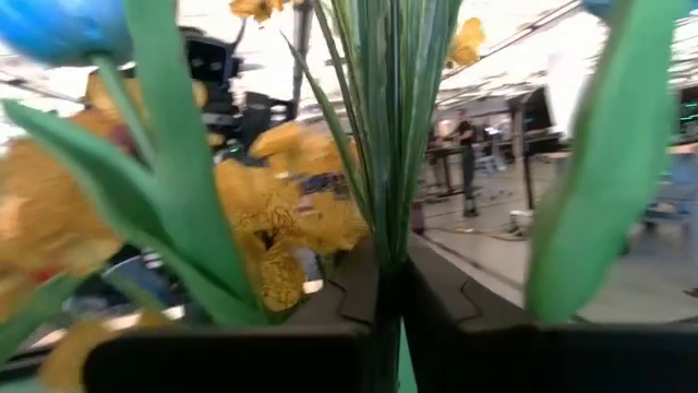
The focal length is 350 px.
The estimated depth of the spot at (251, 335) from the camera is 3 centimeters.
The estimated depth of the spot at (468, 151) from the camera is 413 centimeters.
The estimated depth of the spot at (218, 66) from the camera is 41 centimeters.
The estimated depth of the spot at (459, 177) from the camera is 418 centimeters.
The estimated depth of the spot at (671, 367) from the camera is 3 centimeters.
The estimated depth of the spot at (447, 271) from the camera is 8 centimeters.
The camera is separated from the spot at (470, 186) by 411 centimeters.
